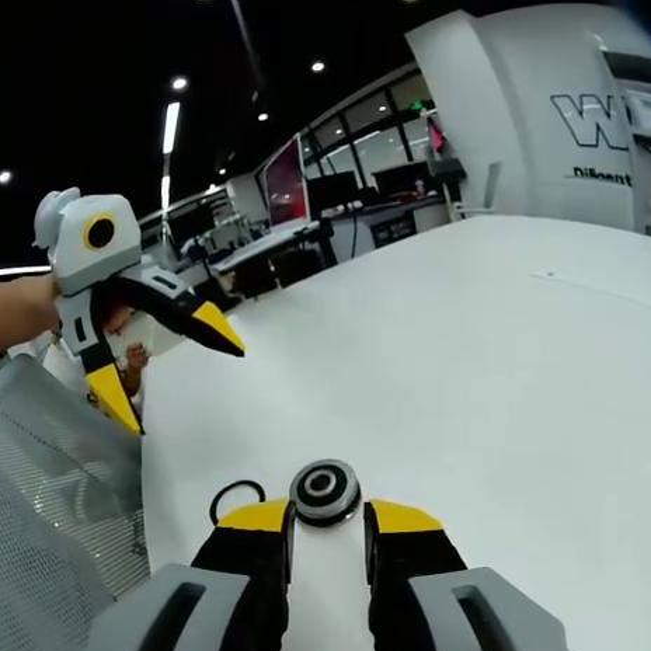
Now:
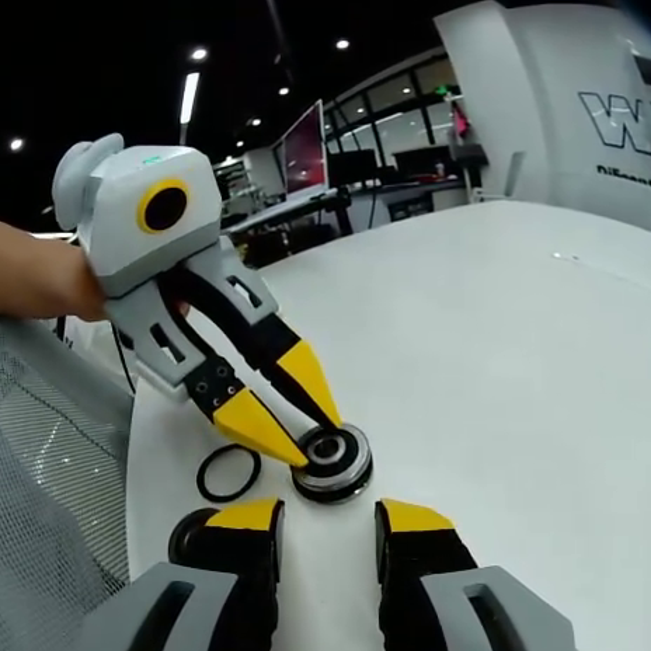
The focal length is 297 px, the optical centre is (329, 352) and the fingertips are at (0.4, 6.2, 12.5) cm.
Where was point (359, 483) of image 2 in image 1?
[350, 509]
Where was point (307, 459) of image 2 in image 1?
[304, 492]
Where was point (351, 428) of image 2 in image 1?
[341, 464]
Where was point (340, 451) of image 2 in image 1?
[331, 484]
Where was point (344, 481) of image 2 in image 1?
[337, 509]
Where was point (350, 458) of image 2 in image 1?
[340, 489]
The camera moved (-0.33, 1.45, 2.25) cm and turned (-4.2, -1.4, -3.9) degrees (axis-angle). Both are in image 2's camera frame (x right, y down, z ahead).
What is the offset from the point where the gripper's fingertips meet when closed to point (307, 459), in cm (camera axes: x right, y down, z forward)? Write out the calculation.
Same point in image 1: (304, 492)
Lens distortion: small
With the camera's turn undone = (304, 492) rotated by (4.2, 1.4, 3.9) degrees = (304, 464)
Shift in y = 464 - 459 = 5 px, too small to triangulate
Estimated depth ≈ 13.8 cm
Right of the camera ≈ -1.0 cm
Down from the camera ≈ 5.2 cm
Offset = (right, down, depth) - fingertips = (-1.0, 5.2, 13.8) - (0.4, 6.2, 12.5) = (-1.4, -1.0, 1.3) cm
Between the fingers? maybe
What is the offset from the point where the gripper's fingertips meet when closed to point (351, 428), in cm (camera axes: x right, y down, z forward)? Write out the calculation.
Same point in image 1: (341, 464)
Lens distortion: too large to triangulate
Estimated depth ≈ 14.7 cm
Right of the camera = (x - centre x) · depth / focal length = (351 - 329) · 14.7 / 297 = 1.1 cm
Down from the camera = (y - centre y) · depth / focal length = (428 - 352) · 14.7 / 297 = 3.8 cm
Offset = (right, down, depth) - fingertips = (1.1, 3.8, 14.7) - (0.4, 6.2, 12.5) = (0.7, -2.4, 2.2) cm
Between the fingers? no
